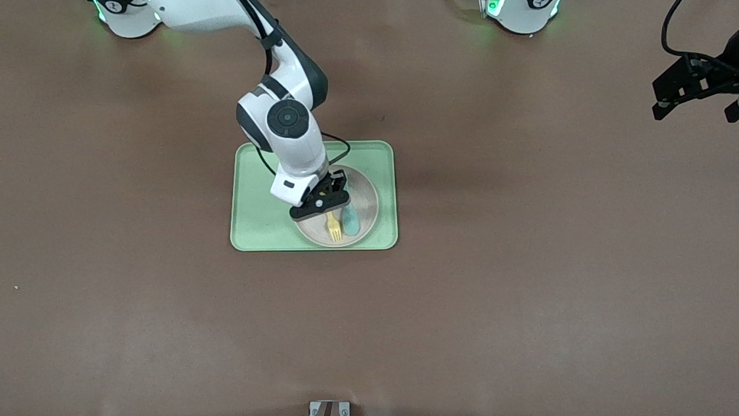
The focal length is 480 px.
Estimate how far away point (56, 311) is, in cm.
105.2
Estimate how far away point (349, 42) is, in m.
1.28
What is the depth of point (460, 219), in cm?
110.8
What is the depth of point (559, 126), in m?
1.19
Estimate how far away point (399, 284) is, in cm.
105.8
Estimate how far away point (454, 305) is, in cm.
103.7
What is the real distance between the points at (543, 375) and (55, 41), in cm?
145.5
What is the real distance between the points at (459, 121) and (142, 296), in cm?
85.5
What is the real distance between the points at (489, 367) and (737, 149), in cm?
81.9
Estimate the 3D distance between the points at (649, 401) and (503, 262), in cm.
37.9
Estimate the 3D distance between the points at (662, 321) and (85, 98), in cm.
145.1
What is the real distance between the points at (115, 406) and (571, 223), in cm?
106.8
